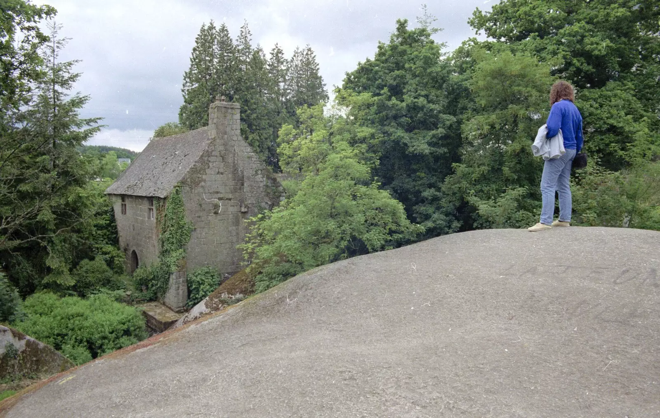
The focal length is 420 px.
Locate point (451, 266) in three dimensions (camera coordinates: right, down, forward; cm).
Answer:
(192, 91, 662)

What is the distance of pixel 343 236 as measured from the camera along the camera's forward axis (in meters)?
12.2

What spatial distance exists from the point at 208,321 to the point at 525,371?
4429 millimetres

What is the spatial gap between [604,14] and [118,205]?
2600 cm

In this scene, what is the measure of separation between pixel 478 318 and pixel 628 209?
938 centimetres

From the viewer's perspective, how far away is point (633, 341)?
4137 mm

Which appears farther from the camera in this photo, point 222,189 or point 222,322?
point 222,189

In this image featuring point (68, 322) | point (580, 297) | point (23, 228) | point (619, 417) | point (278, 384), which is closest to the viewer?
point (619, 417)

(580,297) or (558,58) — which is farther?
(558,58)

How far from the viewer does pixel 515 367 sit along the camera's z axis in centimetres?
383

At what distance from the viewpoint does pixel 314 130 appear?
2030 centimetres

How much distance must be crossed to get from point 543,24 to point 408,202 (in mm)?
10786

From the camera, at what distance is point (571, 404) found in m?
3.31

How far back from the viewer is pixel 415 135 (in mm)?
18938

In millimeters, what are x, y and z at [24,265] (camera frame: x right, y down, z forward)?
(-11730, 2175, 16078)

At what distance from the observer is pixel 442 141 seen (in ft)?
64.7

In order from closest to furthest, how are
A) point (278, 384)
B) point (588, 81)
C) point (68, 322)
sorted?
point (278, 384)
point (68, 322)
point (588, 81)

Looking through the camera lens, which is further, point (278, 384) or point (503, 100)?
point (503, 100)

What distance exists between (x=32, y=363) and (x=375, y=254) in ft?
23.3

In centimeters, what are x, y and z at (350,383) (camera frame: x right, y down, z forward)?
(18, 161, 386)

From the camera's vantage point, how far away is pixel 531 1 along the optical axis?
68.3 ft

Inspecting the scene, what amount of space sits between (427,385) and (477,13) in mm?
24848

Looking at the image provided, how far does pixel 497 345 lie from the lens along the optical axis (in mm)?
4258
